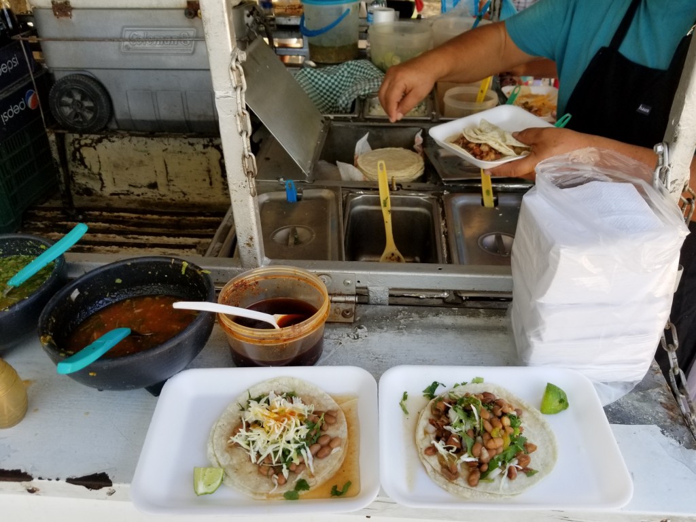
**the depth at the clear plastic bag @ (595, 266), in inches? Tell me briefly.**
Measured from the camera, the clear plastic bag @ (595, 266) is 28.2 inches away.

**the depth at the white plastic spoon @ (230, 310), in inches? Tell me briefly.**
Measured from the camera, the white plastic spoon @ (230, 310) is 30.8 inches away.

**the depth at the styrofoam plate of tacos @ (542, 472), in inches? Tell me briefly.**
Measured from the camera, the styrofoam plate of tacos @ (542, 472) is 28.1 inches away.

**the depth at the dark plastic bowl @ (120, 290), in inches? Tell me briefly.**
Measured from the camera, the dark plastic bowl @ (120, 290) is 33.6 inches away.

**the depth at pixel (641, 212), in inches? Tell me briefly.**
Measured from the camera, pixel (641, 212) is 28.9 inches away.

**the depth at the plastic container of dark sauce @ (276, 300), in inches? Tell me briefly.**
Measured from the camera, the plastic container of dark sauce @ (276, 300) is 34.0 inches away.

